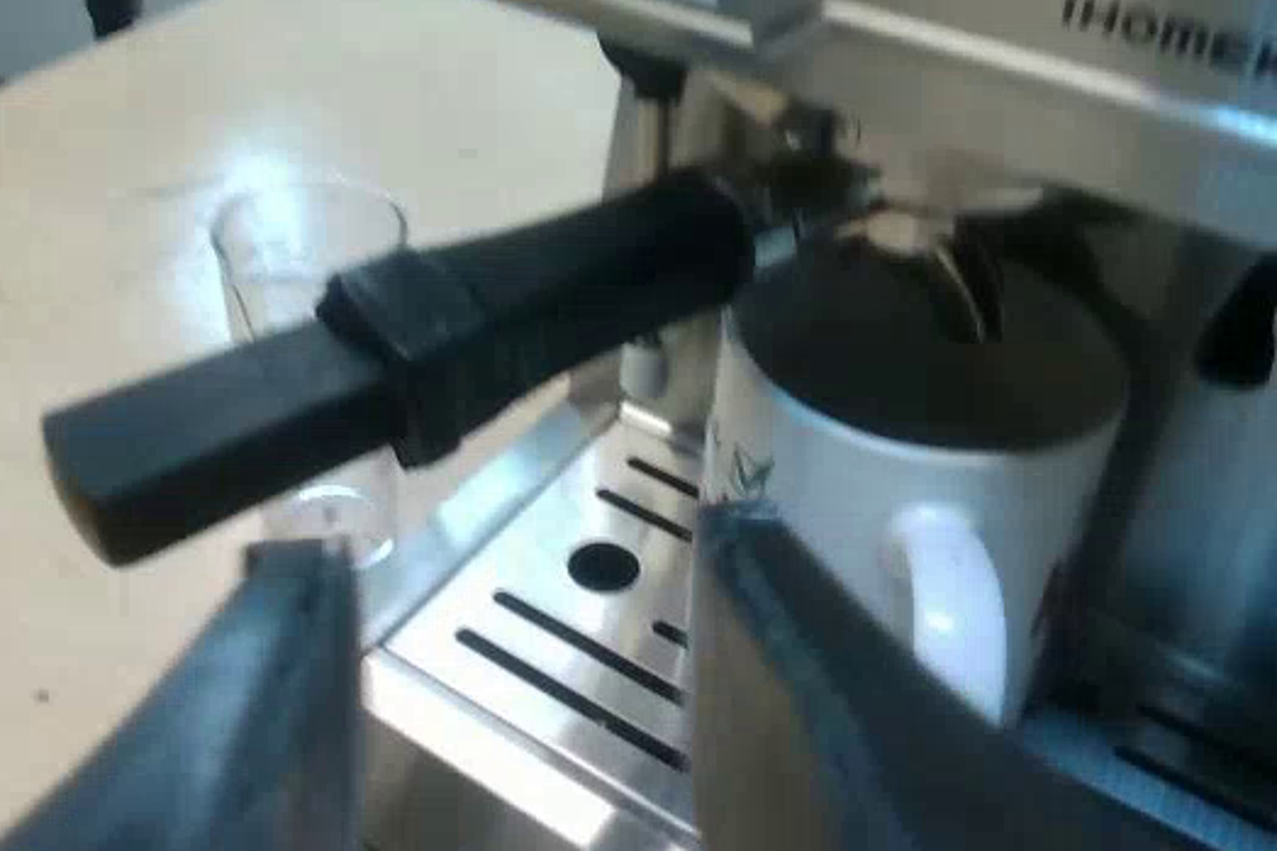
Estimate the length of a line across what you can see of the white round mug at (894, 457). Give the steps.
Real span: about 7.6 cm
Endpoints: (716, 397), (1083, 522)
Apparent span = sqrt((1083 - 716)^2 + (522 - 397)^2) = 388 px
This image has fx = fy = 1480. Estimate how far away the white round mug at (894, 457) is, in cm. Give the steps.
Distance = focal length * real span / apparent span = 1480 * 7.6 / 388 = 29.0 cm
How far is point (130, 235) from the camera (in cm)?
60.9
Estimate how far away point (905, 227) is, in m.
0.287
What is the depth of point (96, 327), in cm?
55.6
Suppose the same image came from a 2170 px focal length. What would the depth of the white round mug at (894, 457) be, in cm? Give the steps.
Distance = focal length * real span / apparent span = 2170 * 7.6 / 388 = 42.5 cm
